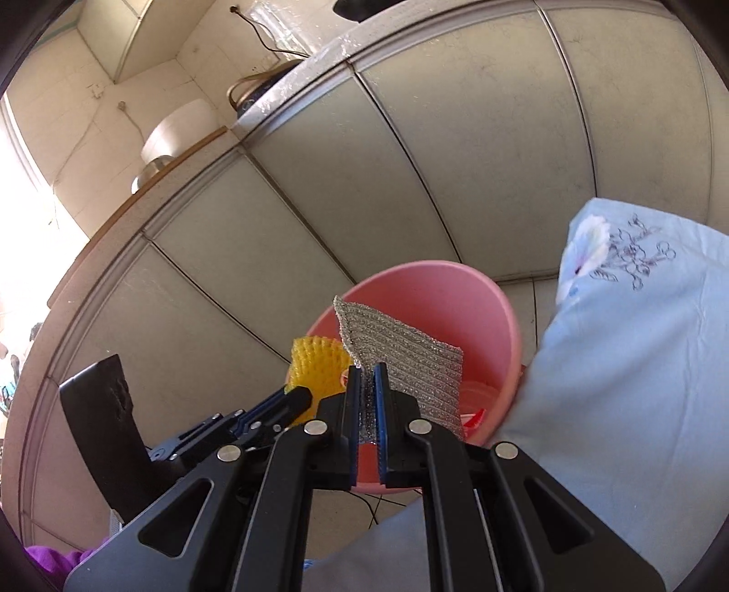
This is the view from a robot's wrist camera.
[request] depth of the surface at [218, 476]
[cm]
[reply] Approx. 5.4 centimetres.
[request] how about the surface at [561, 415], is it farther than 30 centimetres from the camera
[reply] No.
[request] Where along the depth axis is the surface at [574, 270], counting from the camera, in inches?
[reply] Approx. 8.1 inches.
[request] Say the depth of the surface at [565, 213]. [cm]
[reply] Approx. 50.1 centimetres.
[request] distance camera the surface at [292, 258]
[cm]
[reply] Approx. 75.4 centimetres.
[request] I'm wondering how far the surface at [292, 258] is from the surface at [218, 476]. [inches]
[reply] Approx. 29.0 inches.
